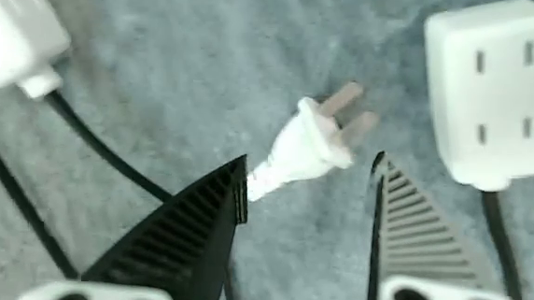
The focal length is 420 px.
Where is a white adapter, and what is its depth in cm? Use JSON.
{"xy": [7, 26], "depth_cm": 11.6}
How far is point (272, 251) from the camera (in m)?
0.164
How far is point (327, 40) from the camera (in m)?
0.130
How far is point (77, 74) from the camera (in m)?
0.147
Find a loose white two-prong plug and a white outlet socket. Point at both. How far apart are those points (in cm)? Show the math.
Loose white two-prong plug: pixel (322, 139), depth ≈ 12.7 cm
White outlet socket: pixel (493, 91), depth ≈ 11.0 cm
Difference in the image plane ≈ 4.4 cm
Depth difference = 12.7 - 11.0 = 1.7 cm
Straight-line distance = sqrt(difference in the image plane^2 + depth difference^2) = sqrt(4.4^2 + 1.7^2) = 4.7 cm
